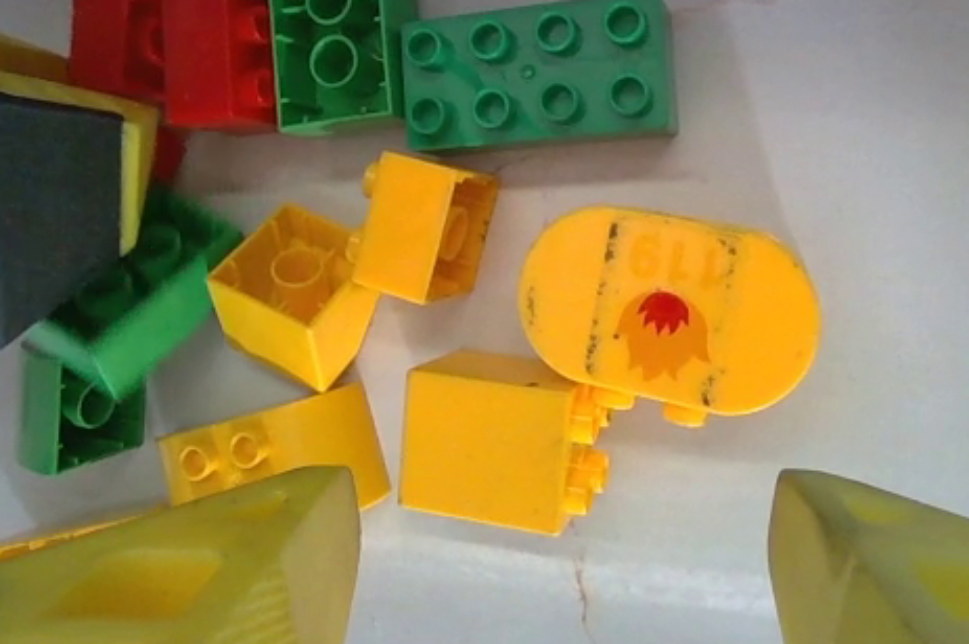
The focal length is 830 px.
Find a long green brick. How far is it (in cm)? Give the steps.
Pixel: (128, 318)
Edges: (77, 373), (212, 214)
Apparent size = sqrt((212 - 77)**2 + (373 - 214)**2) = 209 px
True size ~ 5.1 cm
Distance = focal length * true size / apparent size = 830 * 5.1 / 209 = 20.3 cm
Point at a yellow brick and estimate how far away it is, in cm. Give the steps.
Pixel: (291, 308)
Edges: (230, 254), (366, 328)
Apparent size = sqrt((366 - 230)**2 + (328 - 254)**2) = 155 px
True size ~ 3.9 cm
Distance = focal length * true size / apparent size = 830 * 3.9 / 155 = 20.9 cm
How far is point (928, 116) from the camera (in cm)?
18.6
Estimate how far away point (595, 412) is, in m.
0.18
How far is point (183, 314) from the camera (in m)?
0.21
